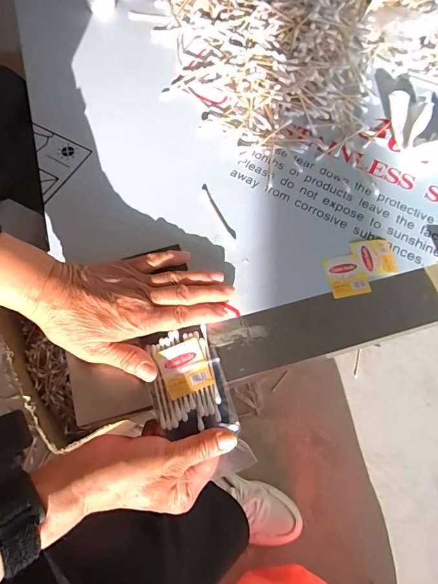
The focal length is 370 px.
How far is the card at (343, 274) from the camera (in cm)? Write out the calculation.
Edge pixels: (341, 256), (352, 296)
Actual span: about 4.1 cm
Span in the image = sqrt((352 - 341)^2 + (296 - 256)^2) = 41 px
Distance from the camera = focal length * actual span / span in the image = 370 * 4.1 / 41 = 37.0 cm
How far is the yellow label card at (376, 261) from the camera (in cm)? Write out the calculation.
Edge pixels: (350, 253), (393, 253)
Actual span: about 4.5 cm
Span in the image = 393 - 350 = 43 px
Distance from the camera = focal length * actual span / span in the image = 370 * 4.5 / 43 = 38.7 cm
